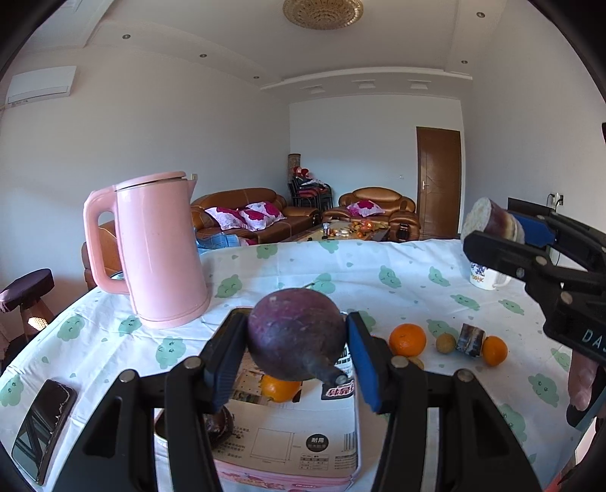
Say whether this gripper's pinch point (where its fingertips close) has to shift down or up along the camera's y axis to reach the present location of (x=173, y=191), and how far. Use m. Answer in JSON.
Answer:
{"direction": "up", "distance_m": 0.130}

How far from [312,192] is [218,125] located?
197.5 cm

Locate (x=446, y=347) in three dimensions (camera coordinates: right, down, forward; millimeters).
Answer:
(186, 109, 227)

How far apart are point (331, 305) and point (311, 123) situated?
491.9 centimetres

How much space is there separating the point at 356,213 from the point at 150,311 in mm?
3425

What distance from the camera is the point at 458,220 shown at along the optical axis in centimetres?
352.7

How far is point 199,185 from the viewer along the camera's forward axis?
271.2 centimetres

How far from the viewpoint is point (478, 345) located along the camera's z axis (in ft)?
0.657

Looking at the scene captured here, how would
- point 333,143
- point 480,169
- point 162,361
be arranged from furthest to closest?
point 333,143 > point 480,169 > point 162,361

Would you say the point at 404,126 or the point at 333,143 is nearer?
the point at 404,126

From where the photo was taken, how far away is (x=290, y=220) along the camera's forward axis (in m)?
3.217

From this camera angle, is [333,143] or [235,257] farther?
[333,143]

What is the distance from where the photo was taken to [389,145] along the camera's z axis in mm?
3679

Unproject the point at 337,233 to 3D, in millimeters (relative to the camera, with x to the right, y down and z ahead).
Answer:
(370, -227, 2056)

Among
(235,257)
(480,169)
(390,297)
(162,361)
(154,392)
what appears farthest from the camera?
(480,169)

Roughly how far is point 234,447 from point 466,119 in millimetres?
4763

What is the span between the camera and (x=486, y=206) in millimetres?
98

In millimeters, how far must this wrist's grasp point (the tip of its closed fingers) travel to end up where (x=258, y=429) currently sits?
123

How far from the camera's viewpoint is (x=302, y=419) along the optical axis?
0.565ft

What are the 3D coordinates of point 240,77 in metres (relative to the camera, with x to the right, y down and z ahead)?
(-0.916, -2.955, 2.838)

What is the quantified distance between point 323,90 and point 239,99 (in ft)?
5.338

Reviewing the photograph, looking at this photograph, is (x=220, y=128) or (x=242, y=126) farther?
(x=242, y=126)

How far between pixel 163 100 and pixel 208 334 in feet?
9.578

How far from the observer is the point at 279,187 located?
4.345 meters

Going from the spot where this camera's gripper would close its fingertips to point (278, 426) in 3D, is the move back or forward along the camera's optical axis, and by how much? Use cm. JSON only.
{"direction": "forward", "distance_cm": 3.5}

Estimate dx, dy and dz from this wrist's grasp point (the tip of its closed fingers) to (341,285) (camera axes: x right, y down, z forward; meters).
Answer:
(0.084, 0.015, 0.292)

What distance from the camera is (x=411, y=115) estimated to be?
330.1 centimetres
